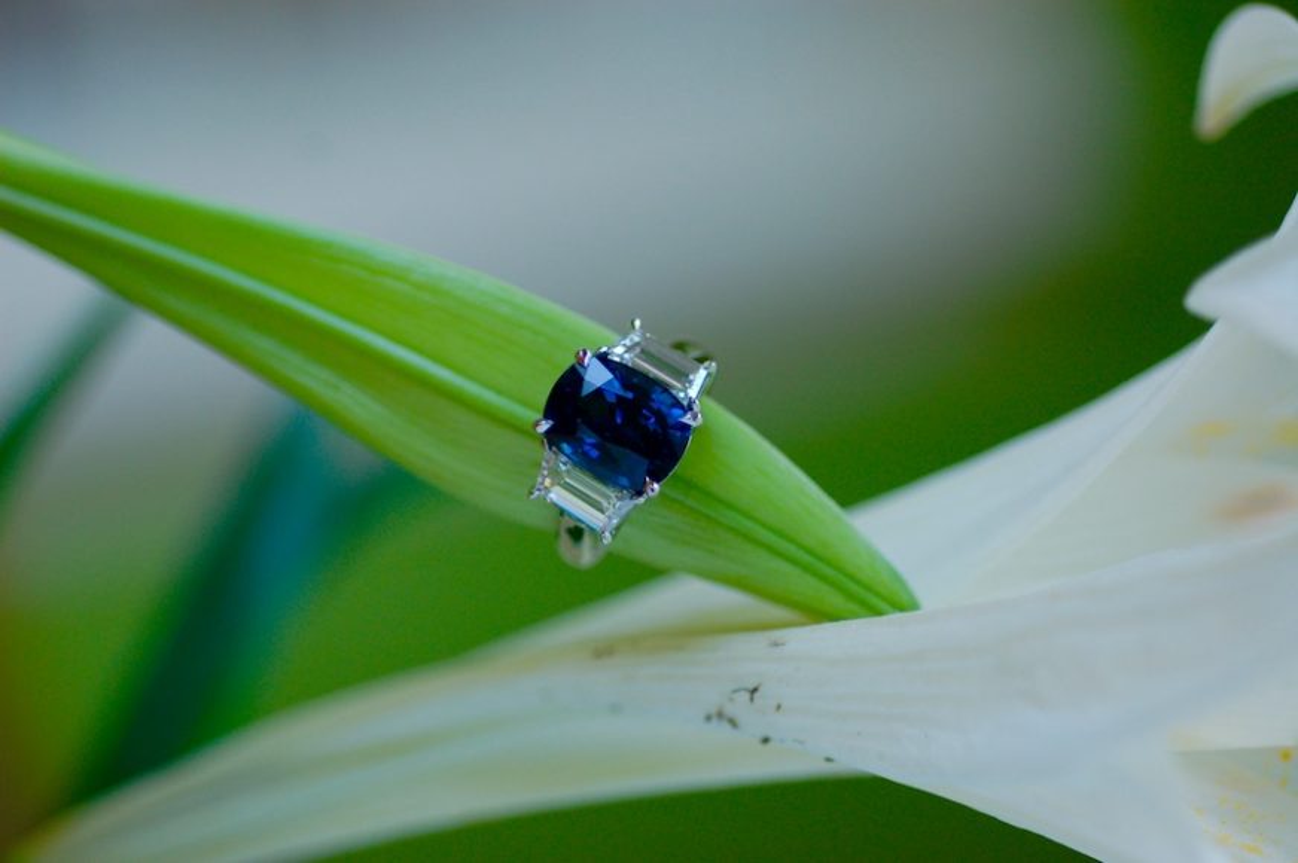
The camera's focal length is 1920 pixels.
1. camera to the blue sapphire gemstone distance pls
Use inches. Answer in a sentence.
Seen from the camera, the blue sapphire gemstone lies at a depth of 4.8 inches.
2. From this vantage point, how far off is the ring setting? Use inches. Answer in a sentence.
The ring setting is at a depth of 4.8 inches.
